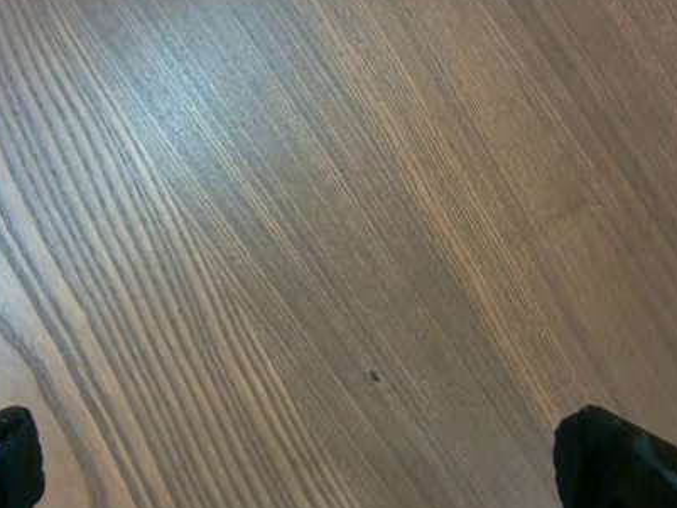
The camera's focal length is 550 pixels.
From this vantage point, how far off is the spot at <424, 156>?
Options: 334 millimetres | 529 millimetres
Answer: 334 millimetres
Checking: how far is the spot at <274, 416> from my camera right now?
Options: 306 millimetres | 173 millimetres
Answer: 306 millimetres
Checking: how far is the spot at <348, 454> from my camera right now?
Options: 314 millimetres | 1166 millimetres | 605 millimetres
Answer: 314 millimetres
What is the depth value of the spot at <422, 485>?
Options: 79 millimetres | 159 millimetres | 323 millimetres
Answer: 323 millimetres
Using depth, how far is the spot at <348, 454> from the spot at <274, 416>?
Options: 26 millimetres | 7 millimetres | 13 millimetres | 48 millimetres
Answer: 48 millimetres
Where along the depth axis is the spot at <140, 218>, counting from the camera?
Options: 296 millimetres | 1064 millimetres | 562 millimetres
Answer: 296 millimetres
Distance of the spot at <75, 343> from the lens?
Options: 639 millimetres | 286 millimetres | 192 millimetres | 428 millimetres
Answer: 286 millimetres
